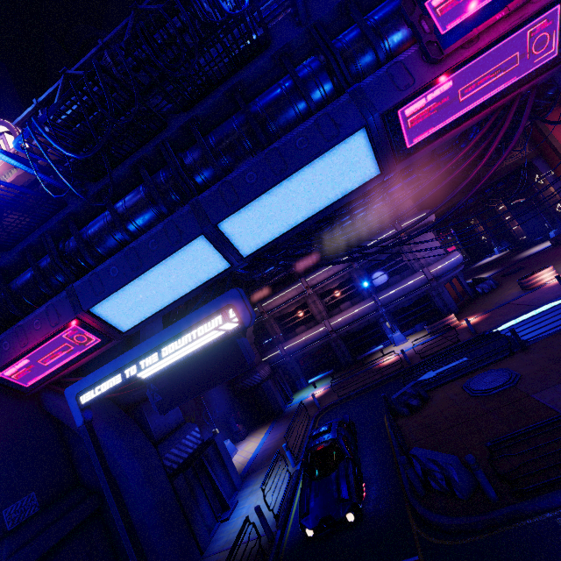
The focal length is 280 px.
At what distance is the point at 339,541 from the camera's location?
8211 millimetres

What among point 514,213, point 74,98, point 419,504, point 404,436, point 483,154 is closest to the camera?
point 419,504

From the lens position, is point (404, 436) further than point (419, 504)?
Yes

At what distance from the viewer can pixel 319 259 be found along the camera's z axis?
812cm

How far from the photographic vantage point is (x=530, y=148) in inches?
1192

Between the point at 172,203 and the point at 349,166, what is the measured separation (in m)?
5.23

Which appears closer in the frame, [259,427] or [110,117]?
[110,117]

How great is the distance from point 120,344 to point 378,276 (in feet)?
71.1

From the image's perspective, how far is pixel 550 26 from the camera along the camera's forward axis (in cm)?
629

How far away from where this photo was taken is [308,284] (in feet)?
87.8

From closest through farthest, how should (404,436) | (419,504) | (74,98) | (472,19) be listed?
1. (472,19)
2. (419,504)
3. (404,436)
4. (74,98)

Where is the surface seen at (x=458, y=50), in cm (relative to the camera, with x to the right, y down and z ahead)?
(403, -520, 634)

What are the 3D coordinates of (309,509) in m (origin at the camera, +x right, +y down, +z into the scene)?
(0.90, 7.00, 8.56)

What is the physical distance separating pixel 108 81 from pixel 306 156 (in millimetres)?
14017

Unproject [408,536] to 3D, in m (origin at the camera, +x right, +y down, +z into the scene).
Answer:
(3.32, 6.60, 7.25)

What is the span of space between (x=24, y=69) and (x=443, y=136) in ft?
171

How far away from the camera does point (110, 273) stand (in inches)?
334

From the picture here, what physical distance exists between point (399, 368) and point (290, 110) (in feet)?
55.4

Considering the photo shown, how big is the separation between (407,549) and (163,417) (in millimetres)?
10760

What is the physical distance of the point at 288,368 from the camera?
1089 inches

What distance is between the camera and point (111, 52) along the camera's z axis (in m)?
14.5

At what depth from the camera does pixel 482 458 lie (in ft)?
26.6

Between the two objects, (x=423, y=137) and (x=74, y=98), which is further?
(x=74, y=98)
